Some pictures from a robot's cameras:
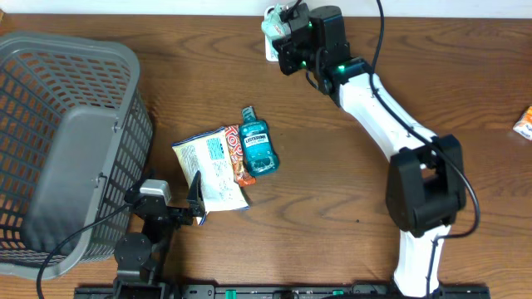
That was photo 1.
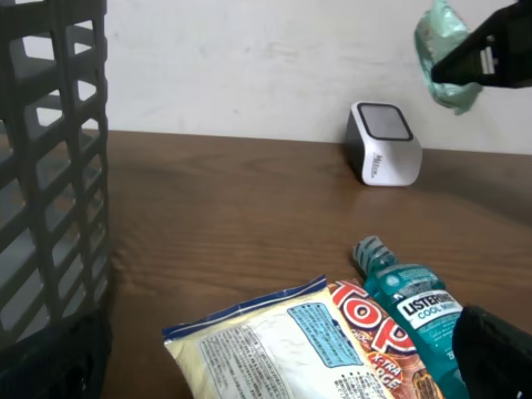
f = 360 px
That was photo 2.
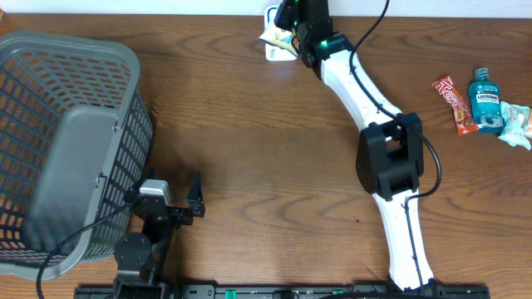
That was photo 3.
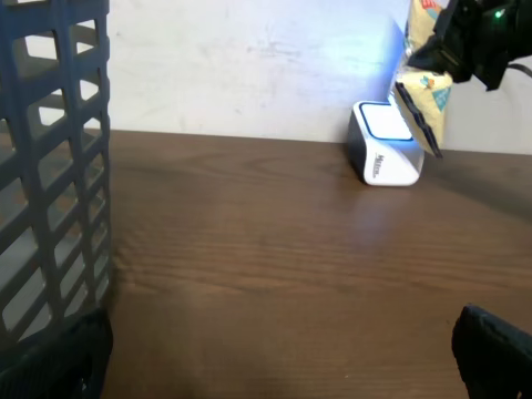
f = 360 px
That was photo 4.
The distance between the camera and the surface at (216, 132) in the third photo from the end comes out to 59.3 cm.
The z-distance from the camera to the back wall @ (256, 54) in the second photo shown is 53.5 cm.
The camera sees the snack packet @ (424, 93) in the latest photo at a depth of 40.5 cm.
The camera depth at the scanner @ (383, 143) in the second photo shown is 47.7 cm.
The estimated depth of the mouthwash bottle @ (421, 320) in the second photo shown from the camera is 26.6 cm.
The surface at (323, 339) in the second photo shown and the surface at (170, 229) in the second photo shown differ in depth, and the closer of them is the surface at (323, 339) in the second photo shown.
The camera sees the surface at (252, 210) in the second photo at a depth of 42.4 cm.
